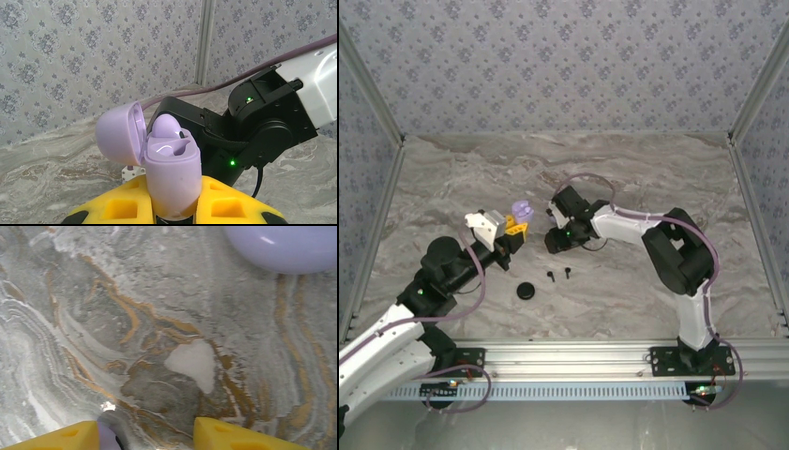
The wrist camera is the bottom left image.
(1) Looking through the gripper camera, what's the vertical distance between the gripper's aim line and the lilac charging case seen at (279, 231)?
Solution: 7.1cm up.
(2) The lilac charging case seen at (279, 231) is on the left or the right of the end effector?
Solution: Right.
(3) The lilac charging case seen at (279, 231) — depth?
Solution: About 6.7cm.
